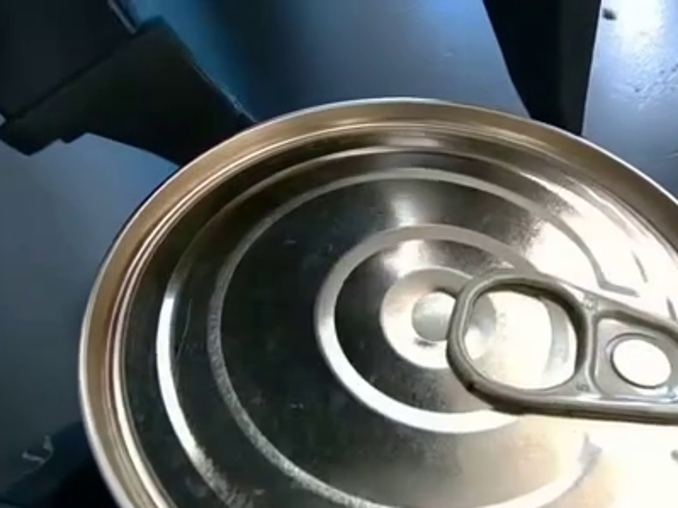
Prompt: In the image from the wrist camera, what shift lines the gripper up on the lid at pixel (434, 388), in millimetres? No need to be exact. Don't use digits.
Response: right by zero millimetres / up by nineteen millimetres

